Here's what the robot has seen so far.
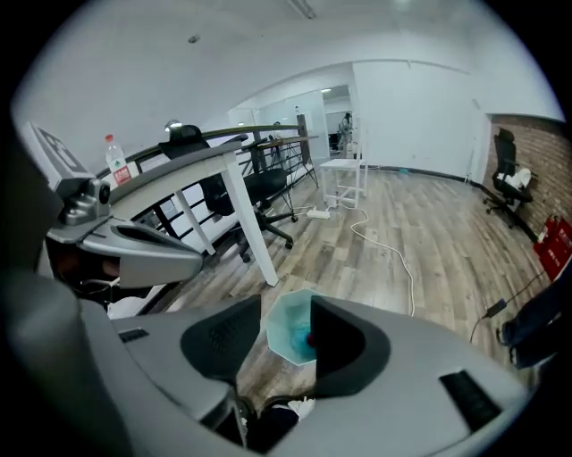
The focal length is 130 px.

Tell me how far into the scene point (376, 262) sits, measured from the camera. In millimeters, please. 737
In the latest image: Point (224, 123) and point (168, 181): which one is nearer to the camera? point (168, 181)
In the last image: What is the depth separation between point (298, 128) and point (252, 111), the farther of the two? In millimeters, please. 1359
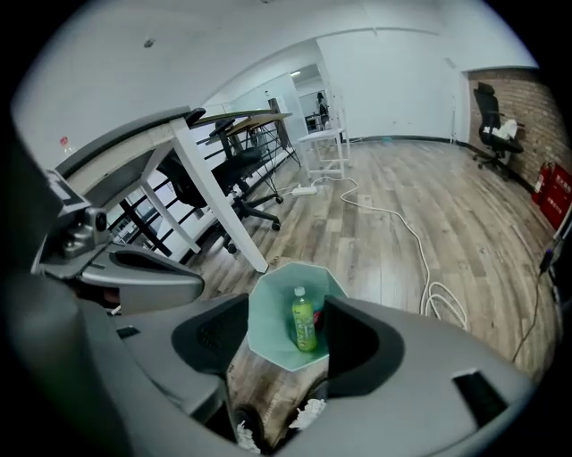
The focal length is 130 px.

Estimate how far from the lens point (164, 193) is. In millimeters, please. 879
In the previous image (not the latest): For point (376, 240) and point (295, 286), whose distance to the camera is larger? point (376, 240)
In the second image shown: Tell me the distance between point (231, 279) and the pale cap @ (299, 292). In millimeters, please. 488
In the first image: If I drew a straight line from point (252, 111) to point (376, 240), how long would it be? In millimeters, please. 5245
